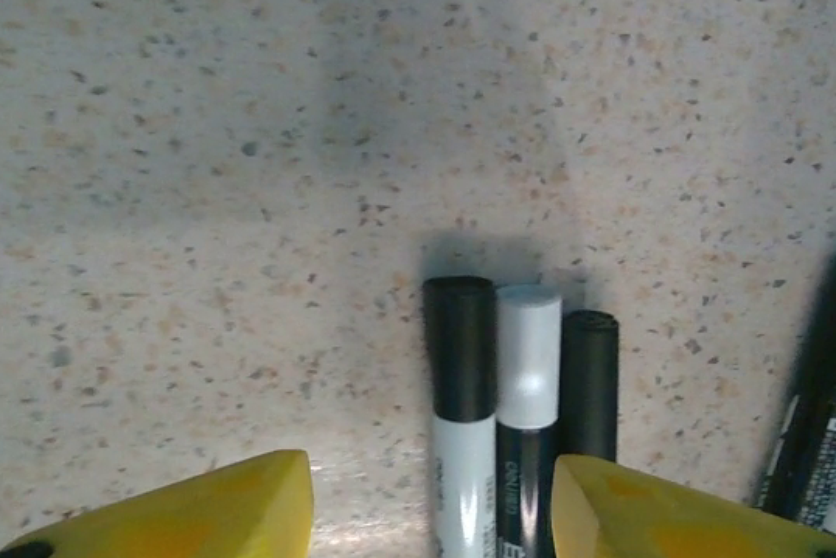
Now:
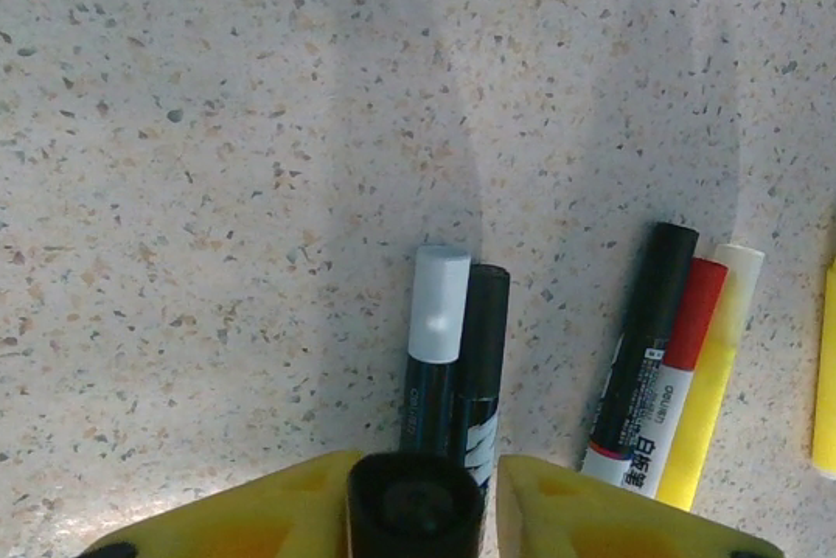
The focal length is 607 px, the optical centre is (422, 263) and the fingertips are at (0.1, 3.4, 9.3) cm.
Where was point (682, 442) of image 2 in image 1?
out of view
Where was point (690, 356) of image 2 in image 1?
out of view
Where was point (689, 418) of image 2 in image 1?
out of view
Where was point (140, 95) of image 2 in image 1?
[213, 128]
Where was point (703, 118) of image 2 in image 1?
out of view
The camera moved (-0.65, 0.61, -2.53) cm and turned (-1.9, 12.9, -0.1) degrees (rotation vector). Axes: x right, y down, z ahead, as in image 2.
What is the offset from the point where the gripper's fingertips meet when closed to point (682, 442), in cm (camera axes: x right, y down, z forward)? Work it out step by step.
Match in image 1: out of view, so can't triangulate
Depth by eye ~ 22.2 cm
Right of the camera = (x - centre x) * depth / focal length = (682 - 422) * 22.2 / 607 = 9.5 cm
Down from the camera = (y - centre y) * depth / focal length = (442 - 263) * 22.2 / 607 = 6.5 cm
From the fingertips = (right, down, depth) - fingertips = (9.5, 6.5, 22.2) - (0.1, 3.4, 9.3) = (9.4, 3.1, 12.9) cm
Would closing now pinch that exact spot? no
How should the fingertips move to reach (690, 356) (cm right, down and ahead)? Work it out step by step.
Match in image 1: out of view, so can't triangulate
Depth by eye ~ 20.9 cm
Right of the camera = (x - centre x) * depth / focal length = (690 - 422) * 20.9 / 607 = 9.2 cm
Down from the camera = (y - centre y) * depth / focal length = (356 - 263) * 20.9 / 607 = 3.2 cm
From the fingertips = (right, down, depth) - fingertips = (9.2, 3.2, 20.9) - (0.1, 3.4, 9.3) = (9.1, -0.2, 11.6) cm
Would closing now pinch that exact spot? no
